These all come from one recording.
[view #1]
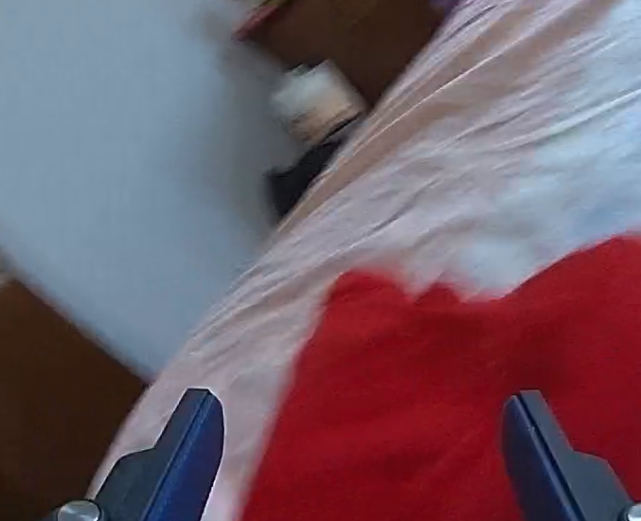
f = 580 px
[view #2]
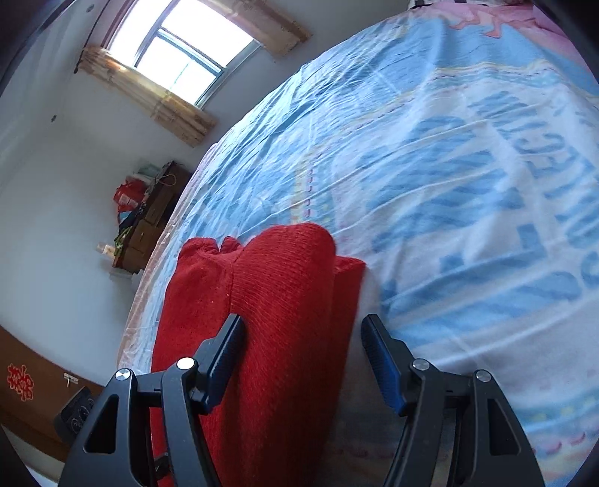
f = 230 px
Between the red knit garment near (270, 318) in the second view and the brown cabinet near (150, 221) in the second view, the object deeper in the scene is the brown cabinet.
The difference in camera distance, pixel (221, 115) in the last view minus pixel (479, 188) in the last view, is 157.7 centimetres.
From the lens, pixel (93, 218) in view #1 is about 189.1 centimetres away.
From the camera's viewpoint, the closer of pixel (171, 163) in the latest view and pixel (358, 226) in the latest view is pixel (358, 226) in the latest view.
